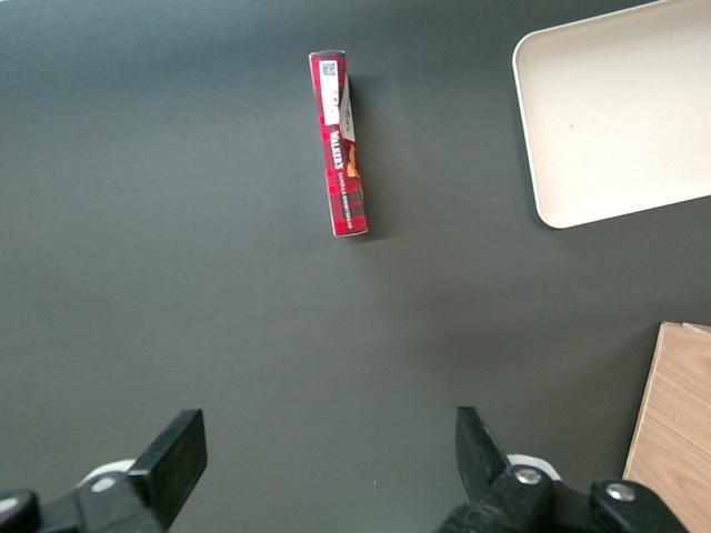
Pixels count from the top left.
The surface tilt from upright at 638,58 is 90 degrees.
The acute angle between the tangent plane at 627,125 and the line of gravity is 89 degrees.
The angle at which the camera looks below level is 83 degrees.
